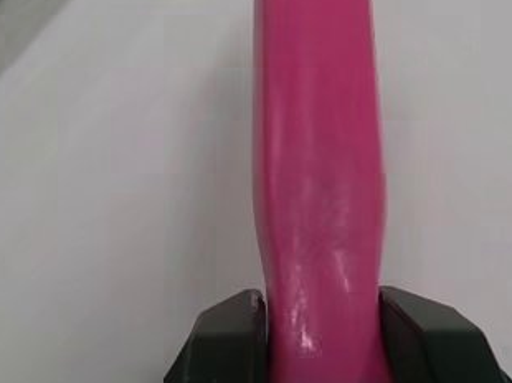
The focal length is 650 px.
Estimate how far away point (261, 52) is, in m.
0.110
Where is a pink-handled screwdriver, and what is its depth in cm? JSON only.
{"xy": [319, 154], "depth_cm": 9.8}
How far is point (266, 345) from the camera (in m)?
0.089
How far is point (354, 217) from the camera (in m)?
0.095
